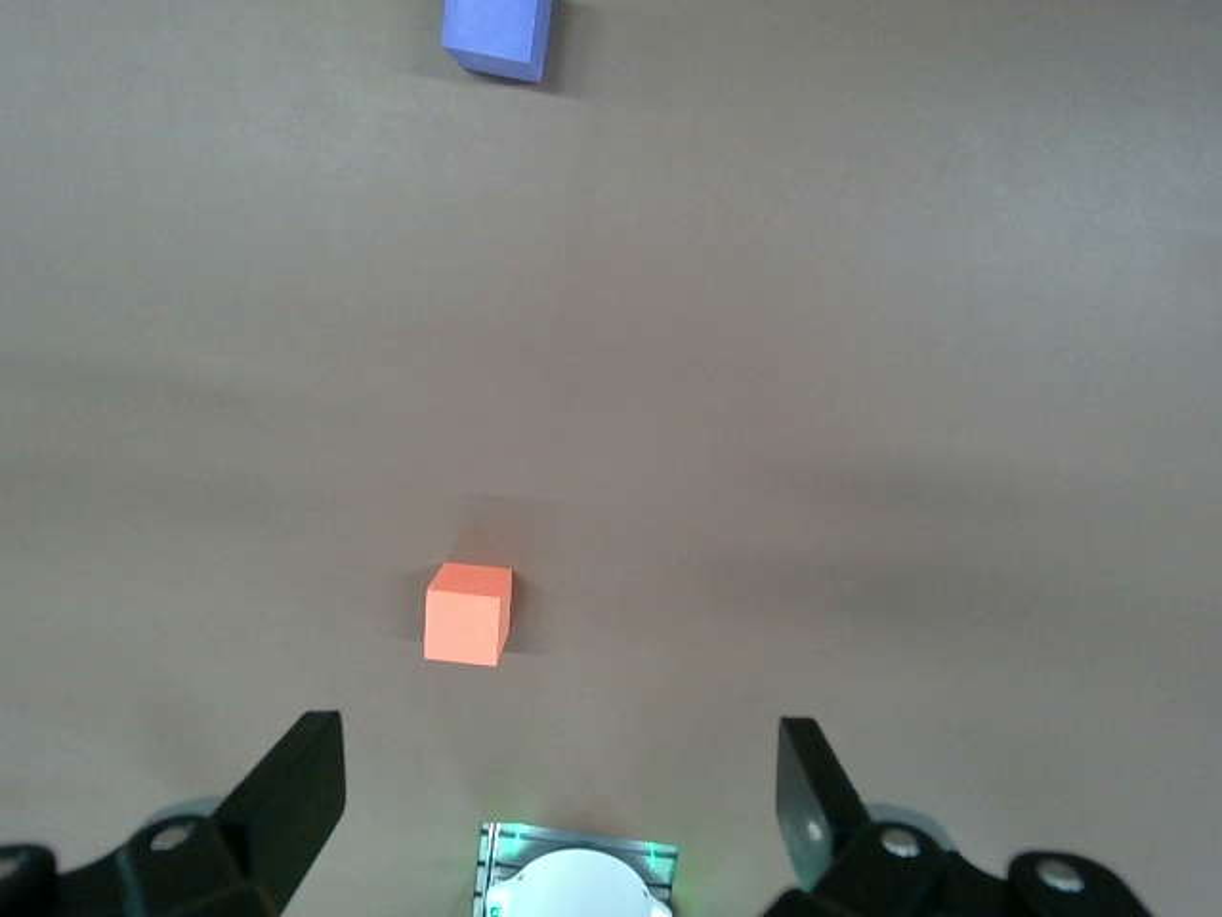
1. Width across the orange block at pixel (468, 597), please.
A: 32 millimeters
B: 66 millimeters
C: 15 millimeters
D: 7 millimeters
B: 66 millimeters
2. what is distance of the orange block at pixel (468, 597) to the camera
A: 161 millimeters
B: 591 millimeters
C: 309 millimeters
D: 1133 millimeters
B: 591 millimeters
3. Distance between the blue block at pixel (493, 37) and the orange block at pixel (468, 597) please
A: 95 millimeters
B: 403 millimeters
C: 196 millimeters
B: 403 millimeters
